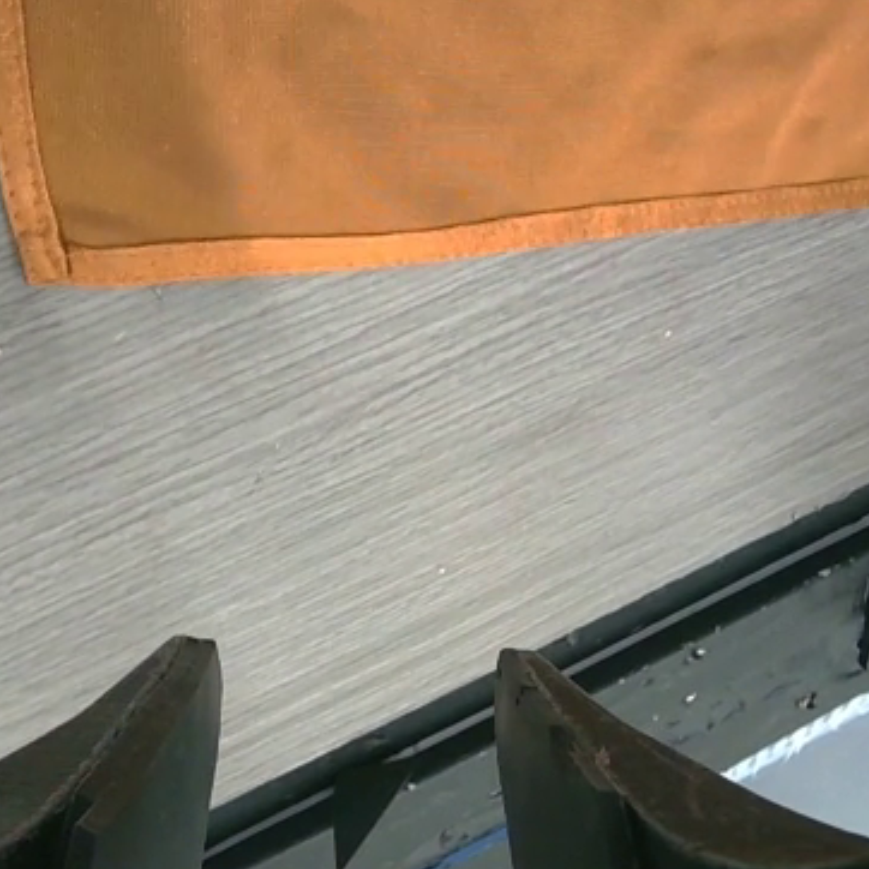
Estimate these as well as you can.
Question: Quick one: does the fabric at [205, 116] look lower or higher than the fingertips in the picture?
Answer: higher

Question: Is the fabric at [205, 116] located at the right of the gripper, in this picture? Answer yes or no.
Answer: no

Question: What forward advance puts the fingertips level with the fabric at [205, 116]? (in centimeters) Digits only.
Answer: 9.5

